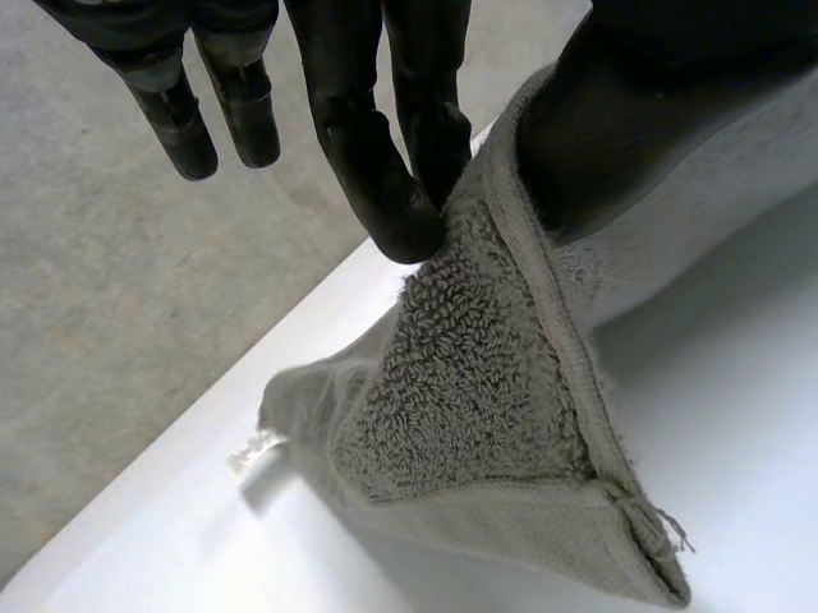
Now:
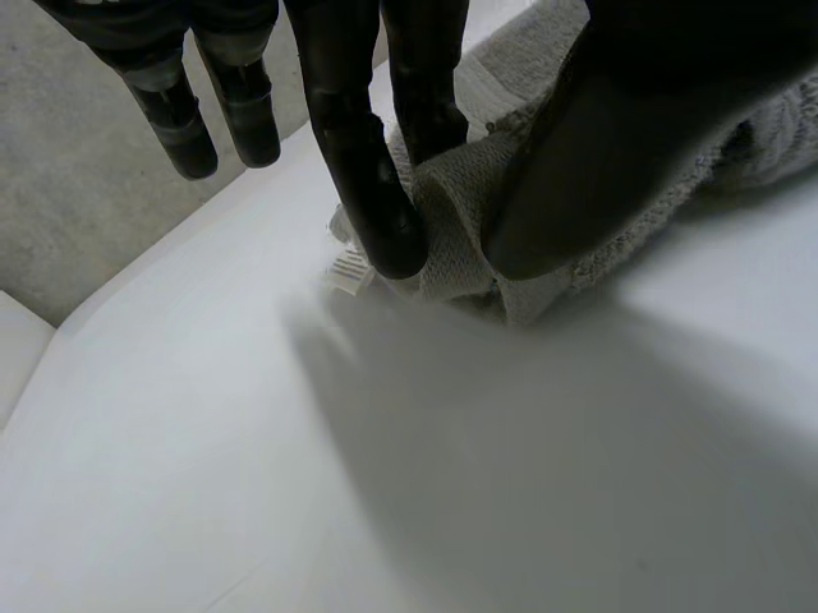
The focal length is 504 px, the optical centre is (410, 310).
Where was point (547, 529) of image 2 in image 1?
out of view
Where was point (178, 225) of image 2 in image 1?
[125, 469]
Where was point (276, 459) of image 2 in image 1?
out of view
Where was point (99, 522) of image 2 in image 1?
out of view
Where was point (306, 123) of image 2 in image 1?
[246, 354]
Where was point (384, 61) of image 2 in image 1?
[309, 293]
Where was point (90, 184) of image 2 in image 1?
[34, 446]
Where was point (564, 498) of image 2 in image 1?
out of view
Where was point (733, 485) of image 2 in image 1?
out of view
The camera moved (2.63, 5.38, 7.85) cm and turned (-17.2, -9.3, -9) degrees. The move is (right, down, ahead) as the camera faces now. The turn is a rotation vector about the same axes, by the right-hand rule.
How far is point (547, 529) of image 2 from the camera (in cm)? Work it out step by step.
Same point in image 1: out of view, so can't triangulate
Estimated depth ≈ 10.7 cm
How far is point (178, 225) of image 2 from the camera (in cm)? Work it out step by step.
Same point in image 1: (125, 469)
Lens distortion: small
With the camera's turn undone = (125, 469) rotated by (17.2, 9.3, 9) degrees = (225, 272)
Shift in x = 225 - 178 = 47 px
Pixels from centre = 225 - 410 = -185 px
Depth = (focal length × move right - pixels from centre × move ahead) / shift = (504 × 2.63 - (-185) × 7.85) / 47 = (1325.52 - (-1452.25)) / 47 = 2777.77 / 47 = 59.1 cm
